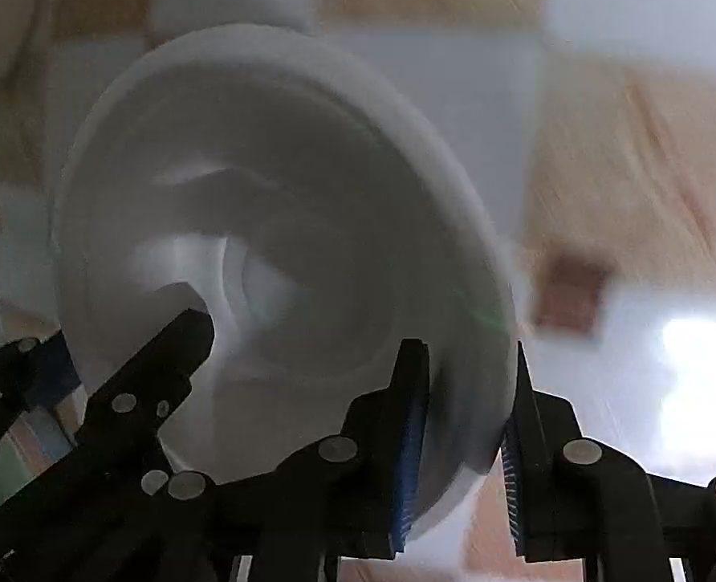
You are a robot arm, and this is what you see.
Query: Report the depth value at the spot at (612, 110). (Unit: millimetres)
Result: 103
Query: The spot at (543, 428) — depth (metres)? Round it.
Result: 0.08
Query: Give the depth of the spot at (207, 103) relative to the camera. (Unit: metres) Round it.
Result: 0.11
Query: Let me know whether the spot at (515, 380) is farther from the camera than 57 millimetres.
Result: yes
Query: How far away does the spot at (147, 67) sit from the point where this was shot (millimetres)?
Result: 98
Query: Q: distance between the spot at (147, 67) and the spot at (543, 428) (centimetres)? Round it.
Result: 11
